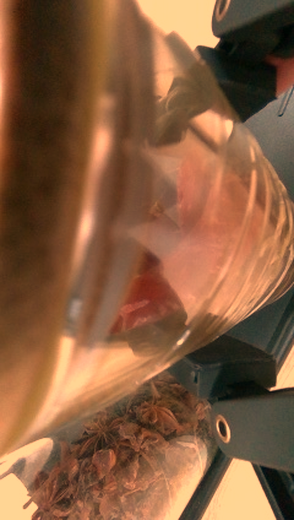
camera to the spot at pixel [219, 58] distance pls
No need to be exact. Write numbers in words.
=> sixty-nine millimetres
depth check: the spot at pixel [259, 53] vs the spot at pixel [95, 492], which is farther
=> the spot at pixel [95, 492]
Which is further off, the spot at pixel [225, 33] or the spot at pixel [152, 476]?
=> the spot at pixel [152, 476]
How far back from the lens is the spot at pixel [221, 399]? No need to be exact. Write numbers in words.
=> sixty-six millimetres
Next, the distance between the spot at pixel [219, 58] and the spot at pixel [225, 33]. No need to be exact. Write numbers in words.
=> six millimetres
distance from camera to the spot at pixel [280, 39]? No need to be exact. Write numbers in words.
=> sixty-four millimetres
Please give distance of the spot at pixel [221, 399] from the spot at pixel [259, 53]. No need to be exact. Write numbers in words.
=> eighty-eight millimetres
